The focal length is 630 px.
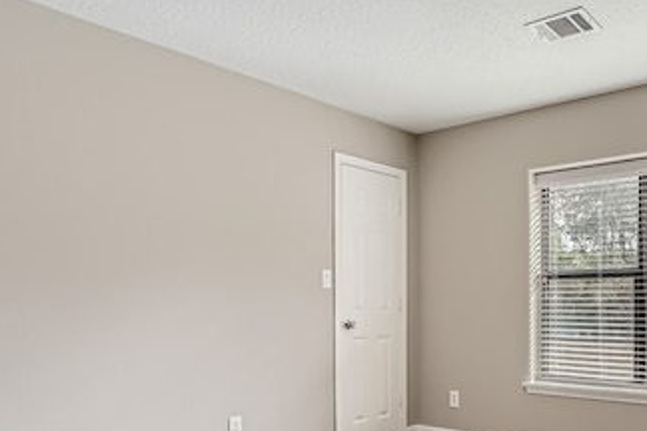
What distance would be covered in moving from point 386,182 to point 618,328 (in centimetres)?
205

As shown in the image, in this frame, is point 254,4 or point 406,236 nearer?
point 254,4

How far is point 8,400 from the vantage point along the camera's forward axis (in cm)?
307

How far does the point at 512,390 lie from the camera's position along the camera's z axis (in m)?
4.27

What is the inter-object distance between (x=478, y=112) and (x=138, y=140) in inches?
89.8

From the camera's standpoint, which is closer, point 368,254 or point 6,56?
point 6,56

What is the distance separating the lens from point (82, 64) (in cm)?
349

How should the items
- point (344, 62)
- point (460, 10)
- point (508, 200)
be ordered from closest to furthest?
point (460, 10) → point (344, 62) → point (508, 200)

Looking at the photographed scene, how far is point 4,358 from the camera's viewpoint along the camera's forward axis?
309 cm

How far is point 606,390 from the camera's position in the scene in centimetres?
369

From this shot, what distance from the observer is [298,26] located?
132 inches

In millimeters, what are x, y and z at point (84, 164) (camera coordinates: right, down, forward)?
(-1130, -227, 3443)

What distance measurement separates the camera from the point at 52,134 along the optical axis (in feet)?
11.0

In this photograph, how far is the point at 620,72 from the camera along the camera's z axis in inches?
143

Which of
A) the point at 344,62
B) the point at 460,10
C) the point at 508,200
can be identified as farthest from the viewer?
the point at 508,200

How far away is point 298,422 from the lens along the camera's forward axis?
13.5ft

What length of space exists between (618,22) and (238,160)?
2269mm

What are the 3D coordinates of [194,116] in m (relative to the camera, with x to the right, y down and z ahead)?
(-0.69, -0.54, 3.87)

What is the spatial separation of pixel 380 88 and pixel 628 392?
98.0 inches

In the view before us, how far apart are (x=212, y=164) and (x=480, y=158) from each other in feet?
6.47

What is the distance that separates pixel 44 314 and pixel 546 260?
302 cm

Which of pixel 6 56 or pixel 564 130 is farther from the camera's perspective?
pixel 564 130

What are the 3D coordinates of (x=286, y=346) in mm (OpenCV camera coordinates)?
(-224, 851, 4133)
